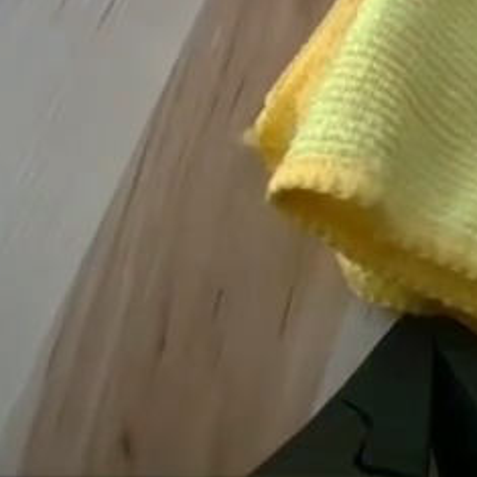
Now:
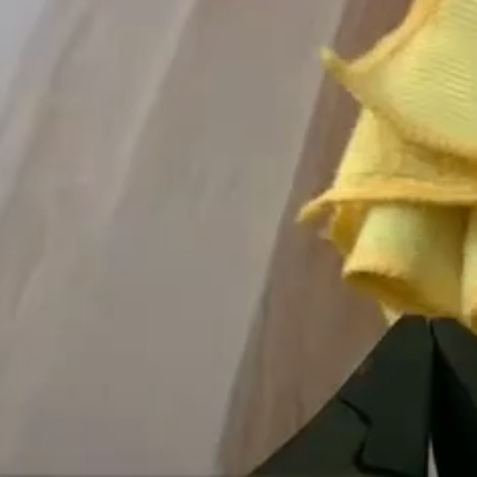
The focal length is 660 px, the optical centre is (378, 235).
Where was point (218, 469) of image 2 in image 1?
[36, 388]
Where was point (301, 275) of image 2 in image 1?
[194, 134]
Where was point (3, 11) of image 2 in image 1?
out of view
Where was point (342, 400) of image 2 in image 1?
on the gripper
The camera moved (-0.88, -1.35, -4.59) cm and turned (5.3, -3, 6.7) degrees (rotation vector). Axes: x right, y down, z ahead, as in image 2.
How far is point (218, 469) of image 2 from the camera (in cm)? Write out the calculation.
Match in image 1: (36, 388)
Lens distortion: small
With the camera's turn undone = (36, 388) rotated by (-5.3, 3, -6.7) degrees = (93, 487)
Shift in x = 93 - 218 = -125 px
Pixels from centre = 93 - 378 = -285 px
Depth = (focal length * move right - pixels from centre * move ahead) / shift = (660 * (-0.88) - (-285) * (-4.59)) / (-125) = (-580.8 - 1308.15) / (-125) = -1888.95 / (-125) = 15.1 cm
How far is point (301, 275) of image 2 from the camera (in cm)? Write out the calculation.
Match in image 1: (194, 134)
Lens distortion: small
With the camera's turn undone = (194, 134) rotated by (-5.3, 3, -6.7) degrees = (225, 216)
Shift in x = 225 - 301 = -76 px
Pixels from centre = 225 - 378 = -153 px
Depth = (focal length * move right - pixels from centre * move ahead) / shift = (660 * (-0.88) - (-153) * (-4.59)) / (-76) = (-580.8 - 702.27) / (-76) = -1283.07 / (-76) = 16.9 cm
